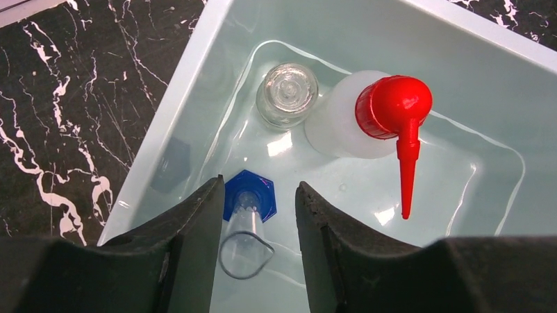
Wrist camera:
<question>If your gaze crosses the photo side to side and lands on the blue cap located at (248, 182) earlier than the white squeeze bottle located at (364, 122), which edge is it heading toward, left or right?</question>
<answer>Right</answer>
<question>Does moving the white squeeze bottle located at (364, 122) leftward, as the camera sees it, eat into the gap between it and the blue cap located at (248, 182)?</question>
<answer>Yes</answer>
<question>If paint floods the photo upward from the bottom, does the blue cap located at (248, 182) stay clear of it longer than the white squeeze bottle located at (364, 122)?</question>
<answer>No</answer>
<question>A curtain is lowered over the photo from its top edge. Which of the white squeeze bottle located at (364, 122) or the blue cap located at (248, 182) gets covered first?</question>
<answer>The white squeeze bottle</answer>
